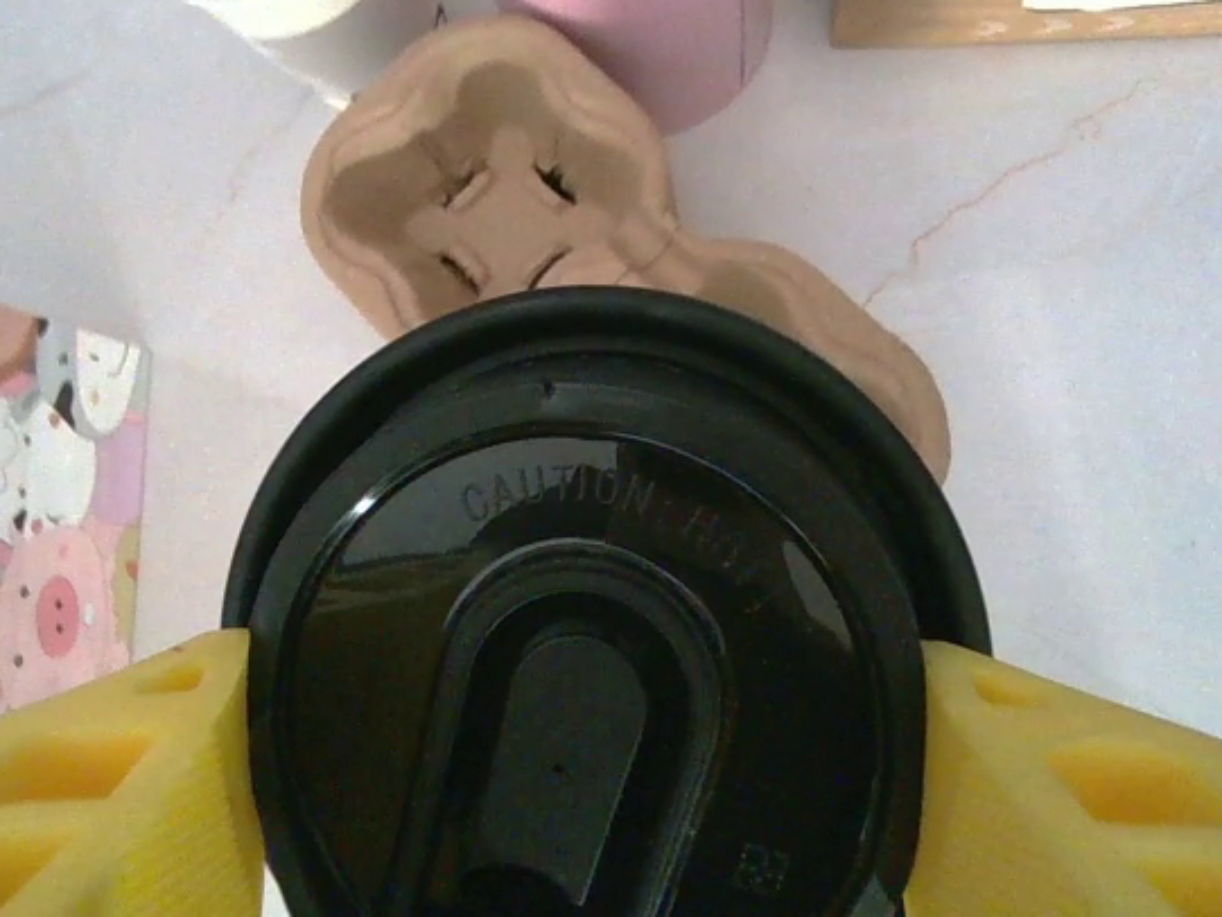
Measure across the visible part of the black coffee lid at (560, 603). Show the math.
True size ≈ 8.3 cm
Opposite edges: (227, 603), (981, 603)
Size in the image = 981 - 227 = 754 px
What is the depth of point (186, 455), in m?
0.372
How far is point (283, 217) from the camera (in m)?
0.384
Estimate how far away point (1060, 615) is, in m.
0.299
